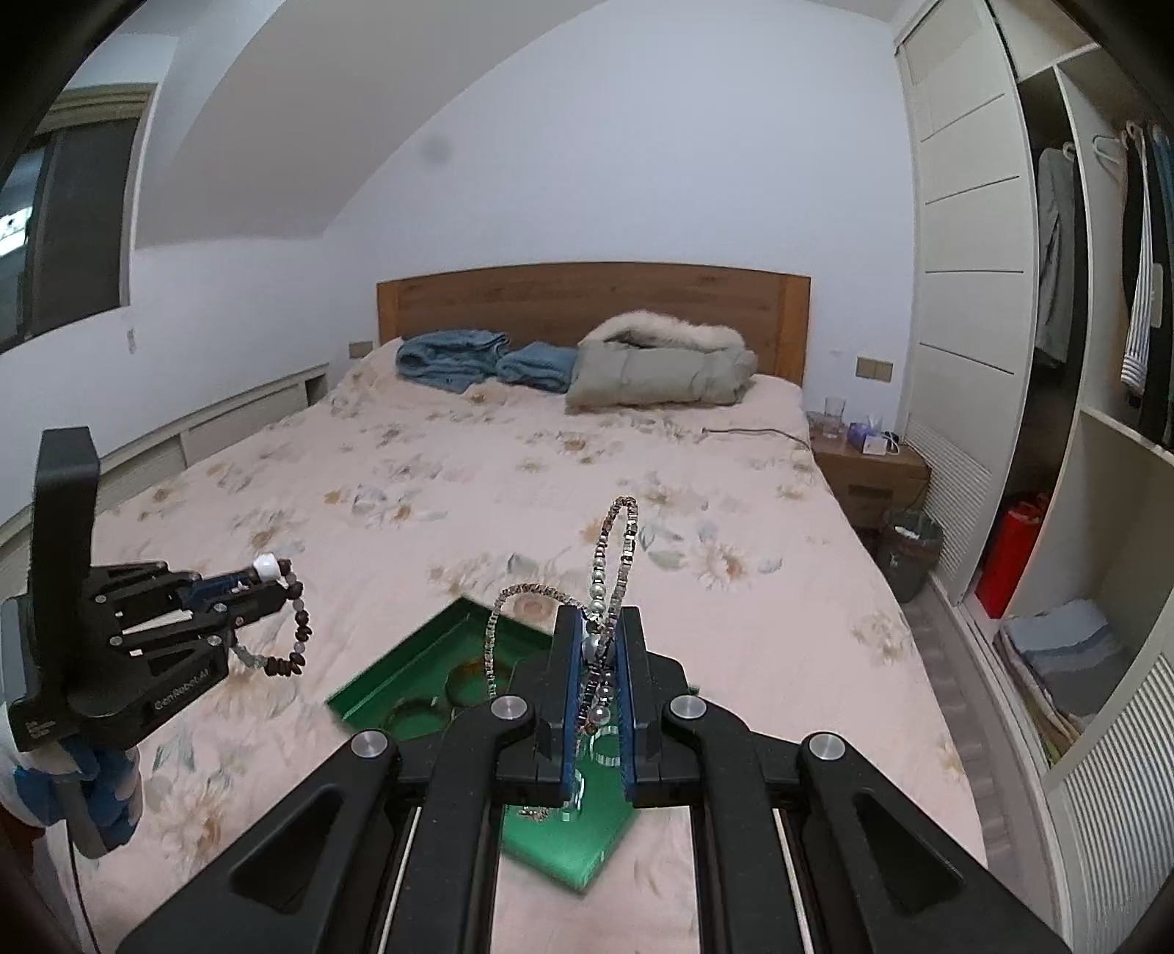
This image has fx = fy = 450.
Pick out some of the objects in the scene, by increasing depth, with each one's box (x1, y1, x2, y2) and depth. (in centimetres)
green tray: [327, 597, 635, 892], 27.3 cm
bangle bracelet: [380, 697, 450, 741], 39.3 cm
bangle bracelet: [444, 660, 512, 710], 42.7 cm
trash can: [876, 509, 944, 604], 121.6 cm
gray pillow: [566, 341, 757, 409], 127.4 cm
wooden nightstand: [811, 432, 930, 531], 136.2 cm
tissue box: [847, 422, 873, 452], 141.7 cm
folded cloth: [496, 342, 577, 393], 147.5 cm
folded cloth: [395, 329, 508, 393], 150.0 cm

